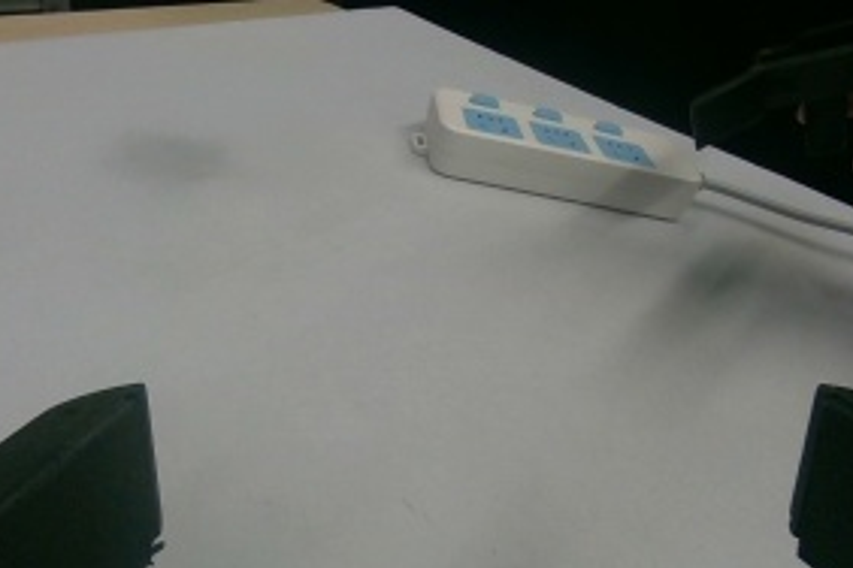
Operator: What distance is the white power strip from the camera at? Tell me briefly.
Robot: The white power strip is at a depth of 14.3 inches.
